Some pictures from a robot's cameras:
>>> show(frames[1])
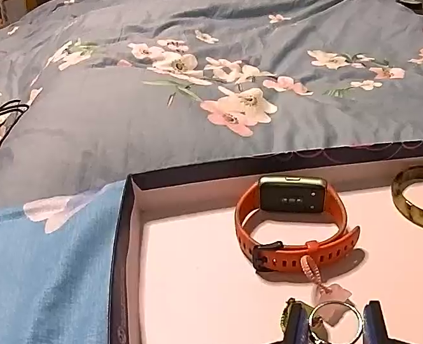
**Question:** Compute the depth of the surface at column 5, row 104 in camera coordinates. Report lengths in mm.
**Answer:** 601

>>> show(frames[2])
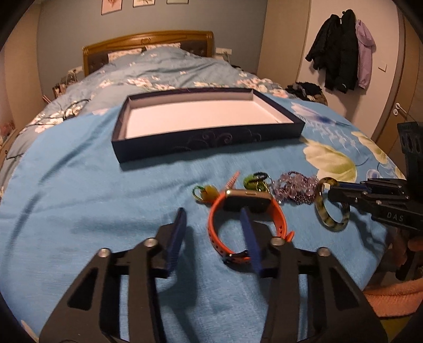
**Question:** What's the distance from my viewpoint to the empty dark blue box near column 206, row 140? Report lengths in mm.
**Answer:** 203

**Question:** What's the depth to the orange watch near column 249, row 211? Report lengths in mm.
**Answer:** 112

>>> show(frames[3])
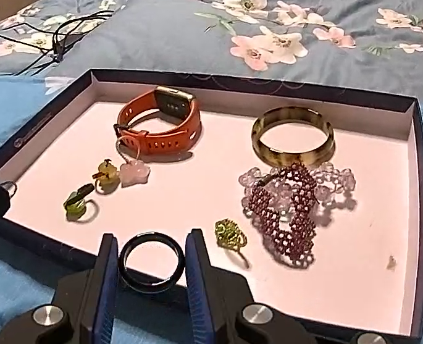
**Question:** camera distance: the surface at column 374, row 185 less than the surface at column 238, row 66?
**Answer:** Yes

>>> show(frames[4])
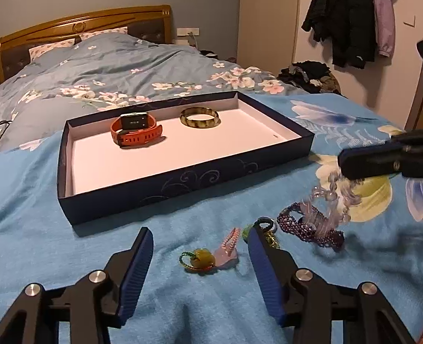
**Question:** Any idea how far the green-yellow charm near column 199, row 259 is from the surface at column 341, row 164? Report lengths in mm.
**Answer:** 117

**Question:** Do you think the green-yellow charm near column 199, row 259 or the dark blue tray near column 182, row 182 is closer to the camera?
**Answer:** green-yellow charm

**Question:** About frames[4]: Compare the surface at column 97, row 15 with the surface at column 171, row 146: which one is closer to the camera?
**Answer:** surface at column 171, row 146

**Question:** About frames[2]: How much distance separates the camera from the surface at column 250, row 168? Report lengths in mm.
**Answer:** 194

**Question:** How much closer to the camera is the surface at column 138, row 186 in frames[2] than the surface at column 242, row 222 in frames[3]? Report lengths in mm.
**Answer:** 72

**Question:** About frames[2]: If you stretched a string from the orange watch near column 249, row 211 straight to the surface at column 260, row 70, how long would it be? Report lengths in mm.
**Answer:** 2846

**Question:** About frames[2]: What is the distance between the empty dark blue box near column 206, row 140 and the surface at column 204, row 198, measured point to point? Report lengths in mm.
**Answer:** 84

